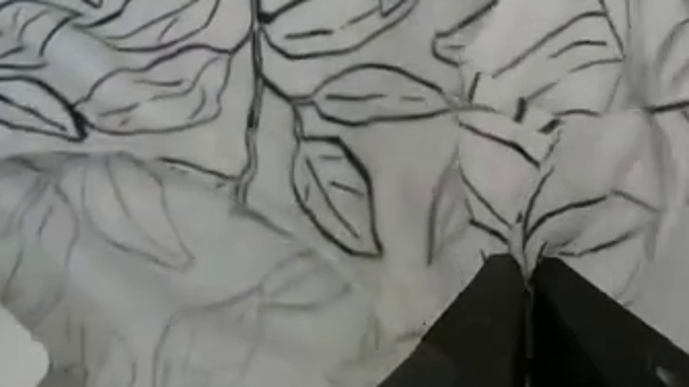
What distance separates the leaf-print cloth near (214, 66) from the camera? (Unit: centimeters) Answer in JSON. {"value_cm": 22.2}
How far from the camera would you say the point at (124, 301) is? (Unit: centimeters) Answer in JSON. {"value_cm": 22.0}
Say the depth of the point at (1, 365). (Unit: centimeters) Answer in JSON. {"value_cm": 20.2}
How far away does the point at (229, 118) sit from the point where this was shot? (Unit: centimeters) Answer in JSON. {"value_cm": 22.0}
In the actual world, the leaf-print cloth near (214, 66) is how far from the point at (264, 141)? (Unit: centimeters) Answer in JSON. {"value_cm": 2.9}
